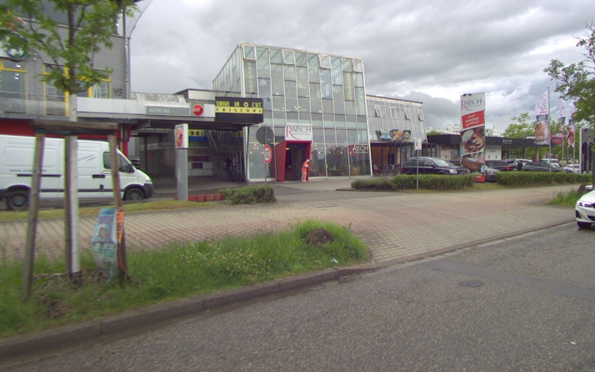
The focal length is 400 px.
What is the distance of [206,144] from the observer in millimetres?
38863

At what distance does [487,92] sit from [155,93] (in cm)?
2803

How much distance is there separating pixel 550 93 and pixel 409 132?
16.0 metres

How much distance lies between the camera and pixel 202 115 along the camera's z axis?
81.5 feet

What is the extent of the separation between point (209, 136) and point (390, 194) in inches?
929

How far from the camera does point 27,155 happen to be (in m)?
13.7

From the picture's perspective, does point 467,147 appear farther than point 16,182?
Yes

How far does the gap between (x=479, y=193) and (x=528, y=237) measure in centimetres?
986

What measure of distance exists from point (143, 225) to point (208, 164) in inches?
1238

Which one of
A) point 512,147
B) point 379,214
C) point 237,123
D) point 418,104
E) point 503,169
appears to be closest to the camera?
point 379,214

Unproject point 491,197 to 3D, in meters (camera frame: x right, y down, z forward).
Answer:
(8.19, 0.46, 16.37)

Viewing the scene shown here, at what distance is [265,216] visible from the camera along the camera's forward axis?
10.1 m

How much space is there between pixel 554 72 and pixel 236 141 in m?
22.5

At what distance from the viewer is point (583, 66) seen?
16469 mm

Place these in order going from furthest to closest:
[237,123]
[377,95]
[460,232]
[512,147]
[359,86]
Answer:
1. [512,147]
2. [377,95]
3. [359,86]
4. [237,123]
5. [460,232]

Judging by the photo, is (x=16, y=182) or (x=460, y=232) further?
(x=16, y=182)

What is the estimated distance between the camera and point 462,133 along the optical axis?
82.7ft

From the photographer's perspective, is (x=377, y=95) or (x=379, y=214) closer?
(x=379, y=214)

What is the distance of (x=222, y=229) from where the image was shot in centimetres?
813

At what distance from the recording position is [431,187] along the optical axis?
64.1ft

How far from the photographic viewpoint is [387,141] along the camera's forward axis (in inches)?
1493

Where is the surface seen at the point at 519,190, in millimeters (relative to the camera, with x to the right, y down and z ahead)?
(12024, 207, 20922)

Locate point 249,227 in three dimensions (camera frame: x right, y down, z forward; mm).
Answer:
(-1007, 843, 8510)
